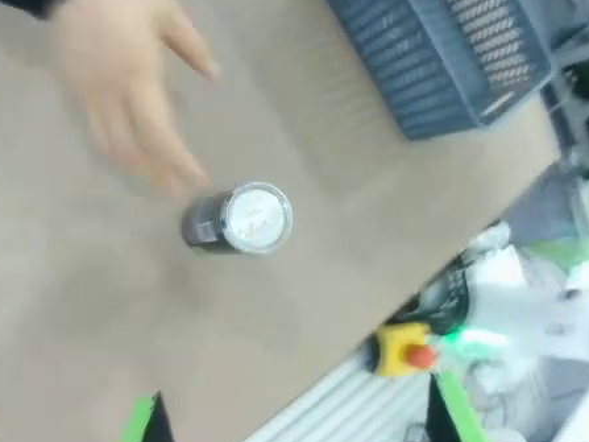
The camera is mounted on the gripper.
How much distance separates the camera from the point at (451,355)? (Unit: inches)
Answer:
31.6
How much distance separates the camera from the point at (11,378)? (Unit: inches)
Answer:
14.8
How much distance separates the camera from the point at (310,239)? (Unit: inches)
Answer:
21.1
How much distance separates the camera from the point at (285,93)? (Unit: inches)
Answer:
21.0
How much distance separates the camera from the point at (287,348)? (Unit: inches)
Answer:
20.2
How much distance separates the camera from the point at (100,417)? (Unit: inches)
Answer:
16.2
